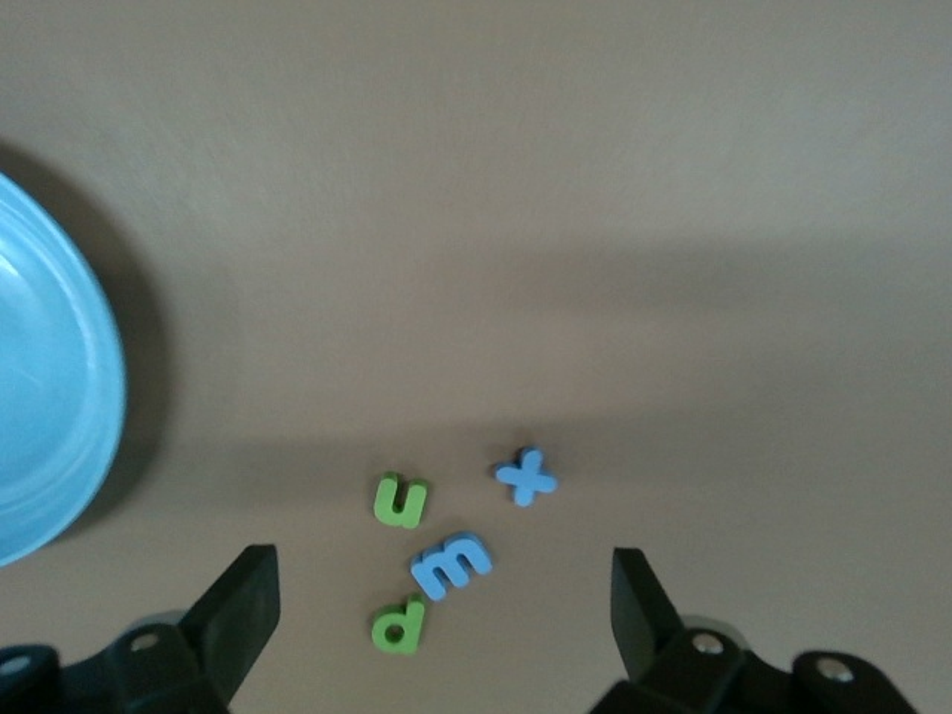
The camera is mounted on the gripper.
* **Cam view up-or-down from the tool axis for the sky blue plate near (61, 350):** up
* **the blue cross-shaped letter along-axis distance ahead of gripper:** 4.6 in
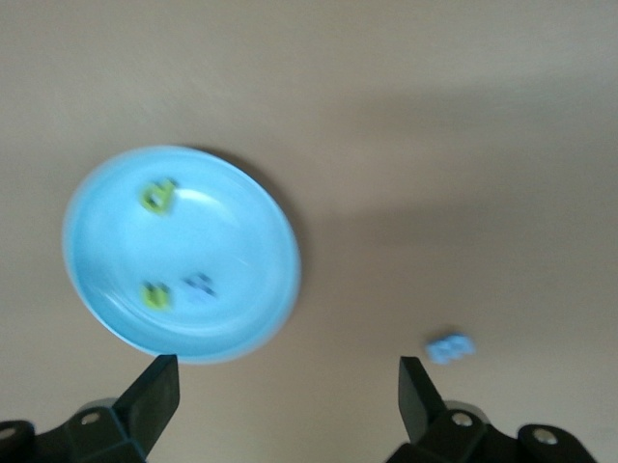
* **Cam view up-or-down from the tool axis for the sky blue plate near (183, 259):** up
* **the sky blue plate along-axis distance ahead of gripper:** 7.2 in
